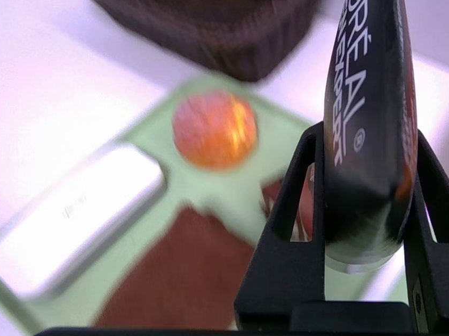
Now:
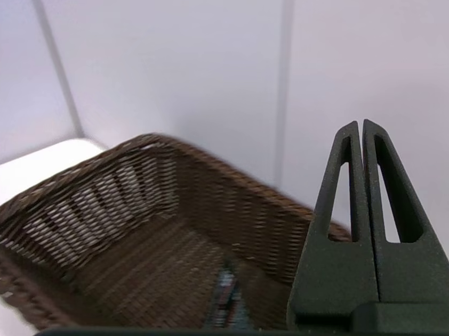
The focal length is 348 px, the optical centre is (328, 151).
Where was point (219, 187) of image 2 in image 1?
out of view
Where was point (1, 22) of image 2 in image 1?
out of view
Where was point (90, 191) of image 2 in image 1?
out of view
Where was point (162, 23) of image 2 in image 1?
out of view
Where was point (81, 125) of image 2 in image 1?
out of view
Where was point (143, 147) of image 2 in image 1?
out of view
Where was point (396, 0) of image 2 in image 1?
out of view
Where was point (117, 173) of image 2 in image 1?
out of view
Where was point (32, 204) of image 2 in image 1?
out of view
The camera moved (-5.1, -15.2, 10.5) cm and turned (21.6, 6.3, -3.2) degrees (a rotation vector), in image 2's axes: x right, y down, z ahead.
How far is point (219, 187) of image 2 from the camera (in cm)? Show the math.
Match in image 1: out of view, so can't triangulate
Estimated depth ~ 39.2 cm
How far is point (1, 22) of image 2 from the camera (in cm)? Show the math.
Match in image 1: out of view, so can't triangulate
Estimated depth ~ 46.0 cm
